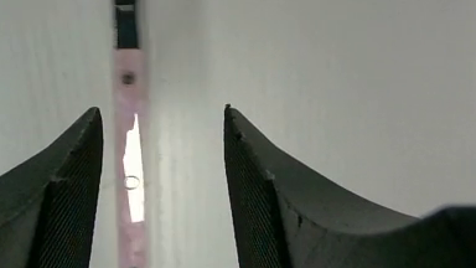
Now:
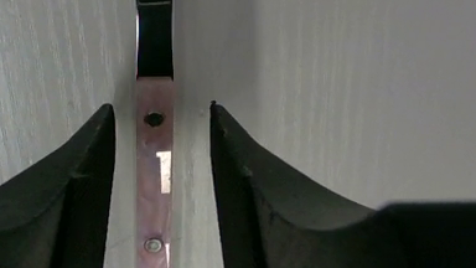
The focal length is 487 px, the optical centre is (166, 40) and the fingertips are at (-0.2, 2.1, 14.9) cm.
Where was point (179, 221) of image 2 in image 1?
[151, 167]
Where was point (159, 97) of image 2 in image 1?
[131, 62]
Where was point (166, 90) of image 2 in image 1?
[136, 58]
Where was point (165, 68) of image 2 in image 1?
[136, 46]
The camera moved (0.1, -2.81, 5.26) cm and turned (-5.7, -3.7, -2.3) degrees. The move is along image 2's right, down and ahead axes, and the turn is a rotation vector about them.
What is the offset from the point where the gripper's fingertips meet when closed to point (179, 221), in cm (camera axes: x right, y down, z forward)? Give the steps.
Match in image 1: (151, 167)
Lens distortion: small
With the camera's turn undone = (151, 167) rotated by (5.7, 3.7, 2.3) degrees = (178, 116)
Shift in y = 116 − 221 = -105 px
Pixels from centre = 116 − 40 = 76 px
Depth = (focal length × move down − pixels from centre × move ahead) / shift = (487 × (-2.81) − 76 × 5.26) / (-105) = (-1368.47 − 399.76) / (-105) = -1768.23 / (-105) = 16.8 cm
Right of the camera = (x − centre x) × depth / focal length = (179 − 166) × 16.8 / 487 = 0.4 cm
Down from the camera = (y − centre y) × depth / focal length = (221 − 40) × 16.8 / 487 = 6.2 cm
From the fingertips = (right, down, depth) − fingertips = (0.4, 6.2, 16.8) − (-0.2, 2.1, 14.9) = (0.6, 4.1, 1.9) cm
Would closing now pinch that exact spot? no
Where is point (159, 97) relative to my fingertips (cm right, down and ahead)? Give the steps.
Match in image 1: (131, 62)
Lens distortion: small
With the camera's turn undone = (131, 62) rotated by (5.7, 3.7, 2.3) degrees = (163, 13)
Shift in y = 13 − 97 = -84 px
Pixels from centre = 13 − 40 = -27 px
Depth = (focal length × move down − pixels from centre × move ahead) / shift = (487 × (-2.81) − (-27) × 5.26) / (-84) = (-1368.47 − (-142.02)) / (-84) = -1226.45 / (-84) = 14.6 cm
Right of the camera = (x − centre x) × depth / focal length = (159 − 166) × 14.6 / 487 = -0.2 cm
Down from the camera = (y − centre y) × depth / focal length = (97 − 40) × 14.6 / 487 = 1.7 cm
From the fingertips = (right, down, depth) − fingertips = (-0.2, 1.7, 14.6) − (-0.2, 2.1, 14.9) = (0.0, -0.4, -0.3) cm
Would closing now pinch that exact spot? yes
